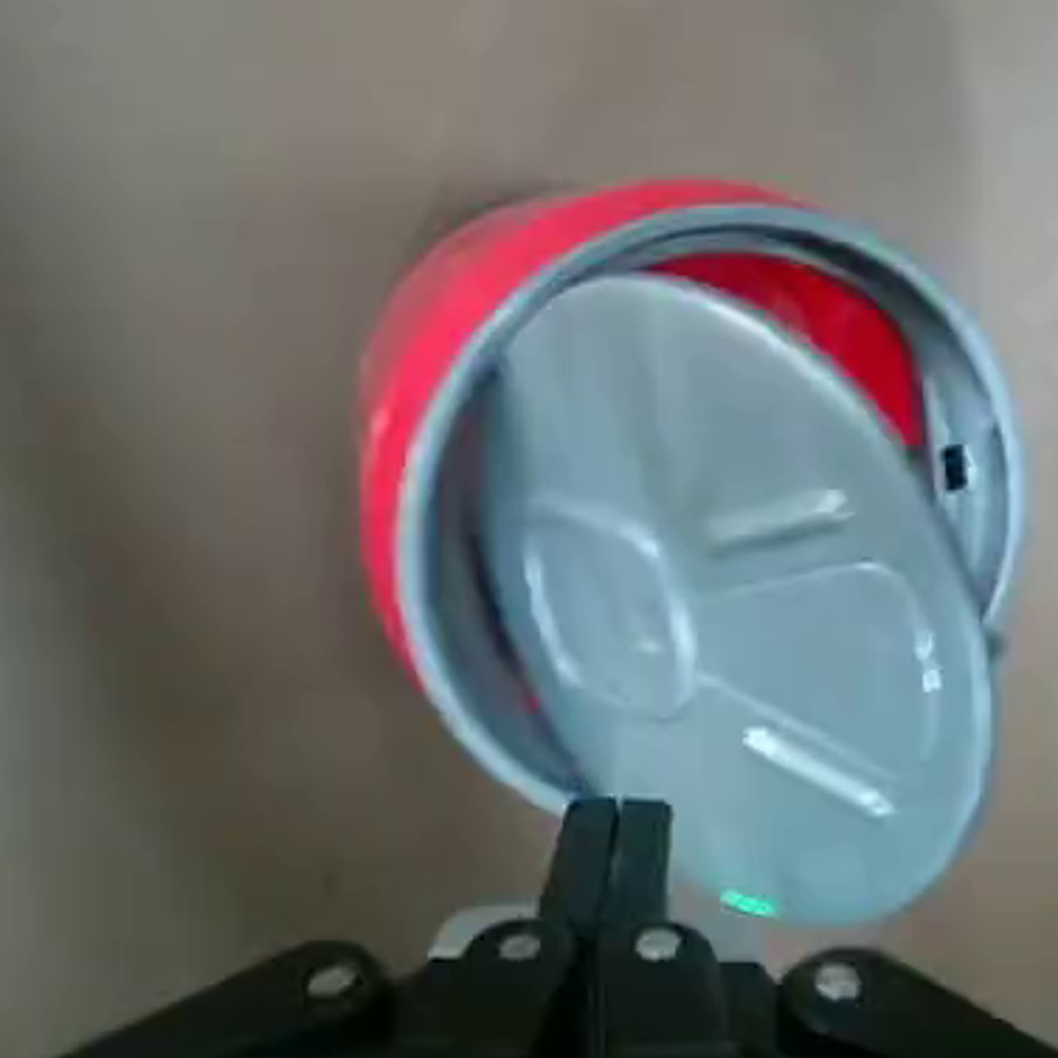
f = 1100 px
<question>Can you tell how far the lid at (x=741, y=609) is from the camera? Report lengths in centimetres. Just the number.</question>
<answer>26.8</answer>
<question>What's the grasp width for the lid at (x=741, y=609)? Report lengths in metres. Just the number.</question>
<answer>0.110</answer>
